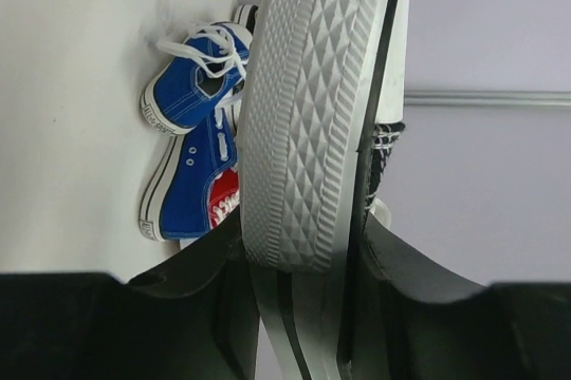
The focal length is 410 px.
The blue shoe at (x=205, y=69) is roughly 9.1 centimeters across.
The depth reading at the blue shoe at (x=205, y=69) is 45.3 centimeters.
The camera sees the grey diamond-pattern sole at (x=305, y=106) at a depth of 8.1 centimeters.
